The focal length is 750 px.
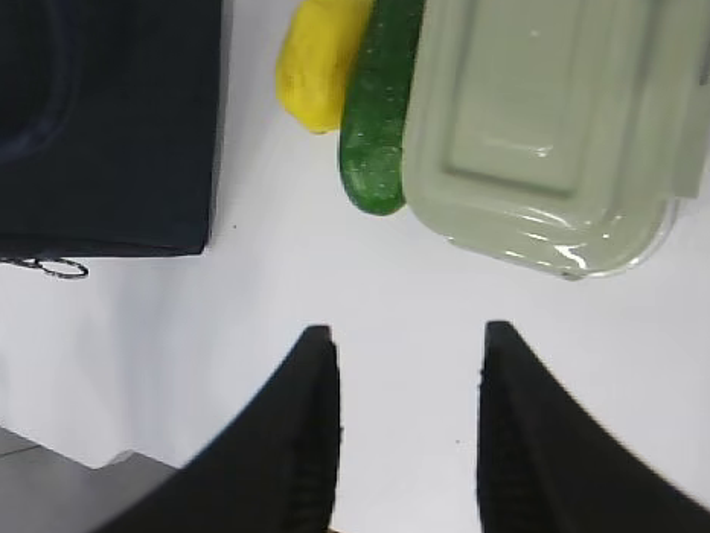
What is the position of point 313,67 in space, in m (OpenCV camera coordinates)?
(-0.019, -0.088, 0.327)

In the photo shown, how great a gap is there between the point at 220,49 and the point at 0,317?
14.57 inches

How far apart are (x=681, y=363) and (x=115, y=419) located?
0.411 metres

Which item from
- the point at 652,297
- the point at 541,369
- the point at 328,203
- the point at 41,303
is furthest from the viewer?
the point at 41,303

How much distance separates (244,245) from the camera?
438 mm

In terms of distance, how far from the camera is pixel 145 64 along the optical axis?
0.393m

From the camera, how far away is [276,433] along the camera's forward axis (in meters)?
0.087

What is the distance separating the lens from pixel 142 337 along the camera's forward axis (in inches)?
20.51

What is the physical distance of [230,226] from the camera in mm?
446

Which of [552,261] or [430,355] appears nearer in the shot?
[552,261]

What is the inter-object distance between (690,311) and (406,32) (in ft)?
0.499

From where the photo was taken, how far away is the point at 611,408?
286 mm

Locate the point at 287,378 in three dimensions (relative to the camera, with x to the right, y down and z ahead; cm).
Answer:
(-0.9, 1.5, 10.0)

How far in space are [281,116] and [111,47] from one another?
0.090 meters

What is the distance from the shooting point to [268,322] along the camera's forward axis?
1.402 ft

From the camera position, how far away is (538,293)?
0.304 metres

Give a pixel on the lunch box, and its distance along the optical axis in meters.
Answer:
(567, 63), 0.222 meters

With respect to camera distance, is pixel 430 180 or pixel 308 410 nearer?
pixel 308 410
